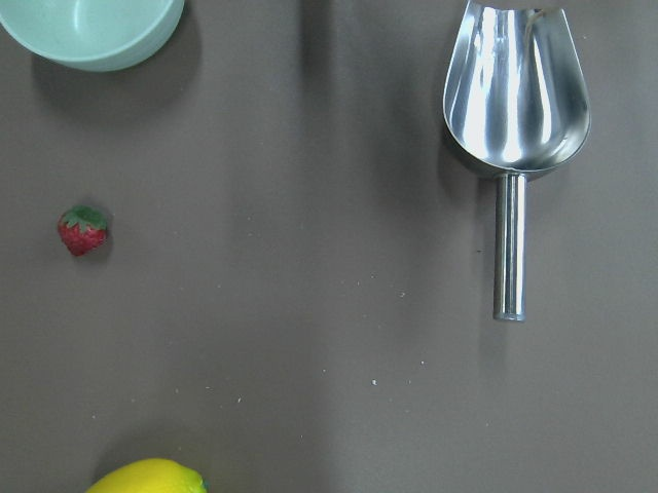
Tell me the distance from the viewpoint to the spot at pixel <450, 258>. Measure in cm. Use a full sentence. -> The spot at pixel <450, 258> sits 34.5 cm from the camera.
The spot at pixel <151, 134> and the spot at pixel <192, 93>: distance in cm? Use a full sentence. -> The spot at pixel <151, 134> and the spot at pixel <192, 93> are 4.4 cm apart.
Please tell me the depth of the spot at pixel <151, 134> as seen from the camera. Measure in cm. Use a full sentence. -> The spot at pixel <151, 134> appears at a camera distance of 36.3 cm.
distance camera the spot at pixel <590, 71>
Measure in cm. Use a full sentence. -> Looking through the camera, the spot at pixel <590, 71> is about 35.5 cm away.
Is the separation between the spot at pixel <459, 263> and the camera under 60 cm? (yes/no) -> Yes
